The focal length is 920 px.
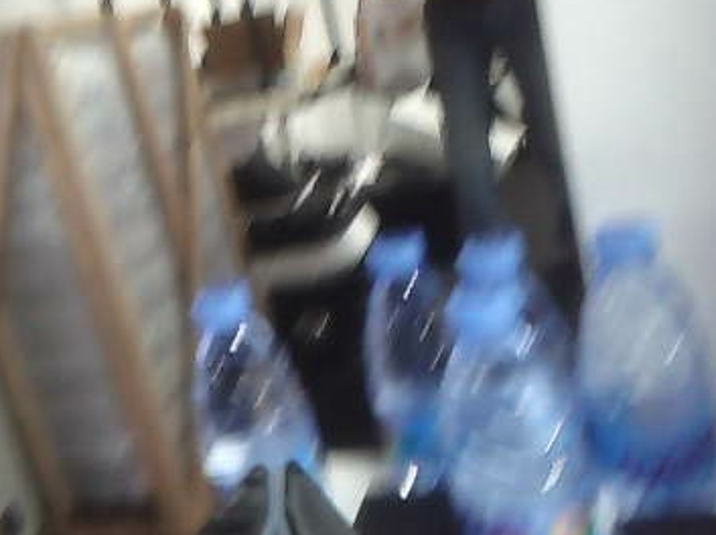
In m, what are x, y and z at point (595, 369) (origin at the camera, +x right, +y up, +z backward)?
(0.127, -0.055, -0.509)

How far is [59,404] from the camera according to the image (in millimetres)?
1865

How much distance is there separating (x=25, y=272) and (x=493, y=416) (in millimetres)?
1514

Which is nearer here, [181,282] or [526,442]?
[526,442]

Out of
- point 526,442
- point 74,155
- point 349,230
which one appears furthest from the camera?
point 349,230

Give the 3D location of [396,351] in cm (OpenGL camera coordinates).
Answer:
(2.3, -5.1, -56.4)

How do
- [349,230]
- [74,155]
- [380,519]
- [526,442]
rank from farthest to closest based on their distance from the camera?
[349,230]
[74,155]
[380,519]
[526,442]

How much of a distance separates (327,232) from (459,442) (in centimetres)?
229.2

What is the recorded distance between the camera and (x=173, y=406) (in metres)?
1.89

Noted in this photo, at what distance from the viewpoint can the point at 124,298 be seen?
174.7 centimetres

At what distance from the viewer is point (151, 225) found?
183.5cm

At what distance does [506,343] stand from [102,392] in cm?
152.5

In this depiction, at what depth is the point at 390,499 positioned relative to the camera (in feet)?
1.86

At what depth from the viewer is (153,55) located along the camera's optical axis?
72.41 inches

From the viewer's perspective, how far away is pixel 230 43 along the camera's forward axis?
320.2 centimetres

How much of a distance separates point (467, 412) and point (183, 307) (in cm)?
149.2

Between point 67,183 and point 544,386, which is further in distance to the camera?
point 67,183

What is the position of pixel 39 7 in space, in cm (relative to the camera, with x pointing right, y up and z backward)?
(-95.9, 78.7, -270.8)

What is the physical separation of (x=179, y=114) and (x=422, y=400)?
4.737ft

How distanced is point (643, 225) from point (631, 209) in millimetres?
47

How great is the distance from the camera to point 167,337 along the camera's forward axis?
1.87 m

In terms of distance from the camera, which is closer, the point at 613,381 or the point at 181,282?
the point at 613,381

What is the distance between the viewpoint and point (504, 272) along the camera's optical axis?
500 mm
